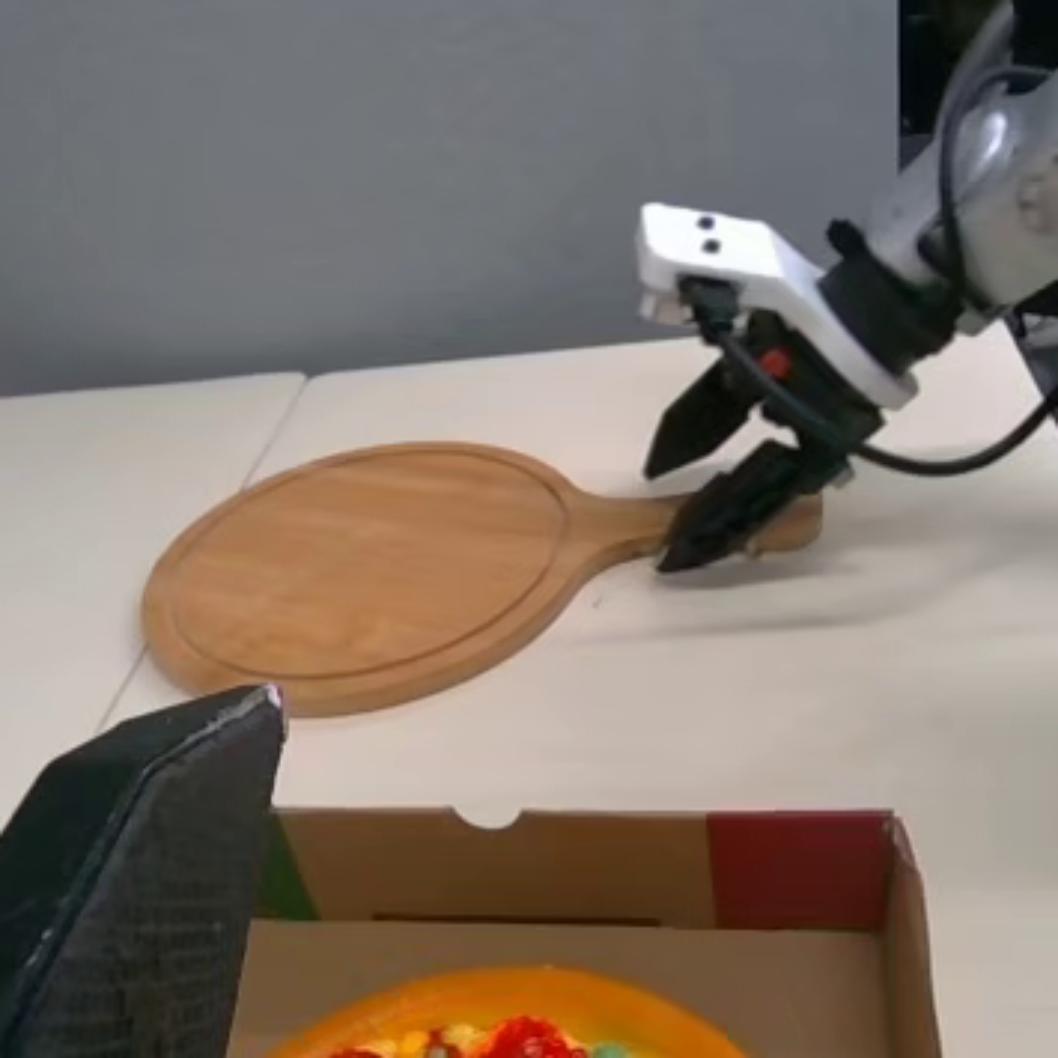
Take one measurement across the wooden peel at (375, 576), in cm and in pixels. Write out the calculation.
Actual size ≈ 22.0 cm
Endpoints: (149, 645), (640, 497)
Size in the image = √((640 - 149)² + (645 - 497)²) = 513 px
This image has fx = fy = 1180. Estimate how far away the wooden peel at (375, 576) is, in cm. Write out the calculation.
Depth = focal length · actual size / size in the image = 1180 · 22.0 / 513 = 50.6 cm
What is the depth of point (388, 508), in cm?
56.0
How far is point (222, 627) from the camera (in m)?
0.49
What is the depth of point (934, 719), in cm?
39.4
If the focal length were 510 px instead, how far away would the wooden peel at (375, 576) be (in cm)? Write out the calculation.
Depth = focal length · actual size / size in the image = 510 · 22.0 / 513 = 21.9 cm
